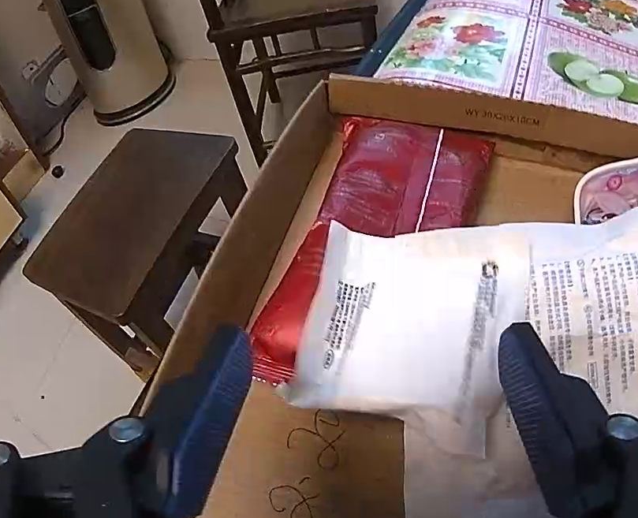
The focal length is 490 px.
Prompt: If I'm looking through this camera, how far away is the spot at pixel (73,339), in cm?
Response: around 114.7cm

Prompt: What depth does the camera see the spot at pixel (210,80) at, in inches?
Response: around 68.9in

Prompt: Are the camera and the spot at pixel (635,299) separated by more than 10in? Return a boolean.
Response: false

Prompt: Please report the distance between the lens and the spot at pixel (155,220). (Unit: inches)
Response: around 27.6in

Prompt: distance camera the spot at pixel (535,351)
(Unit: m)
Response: around 0.099m

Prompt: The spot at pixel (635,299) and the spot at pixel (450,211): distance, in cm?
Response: around 9.0cm

